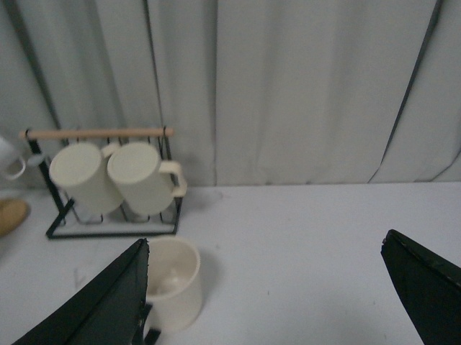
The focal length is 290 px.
If the robot shifts sideways to the camera's right, does it go away from or toward the cup?
away from

If a pan meant to centre the cup went the right way but far too far, which edge of the view would the cup drift toward, right or left?
right

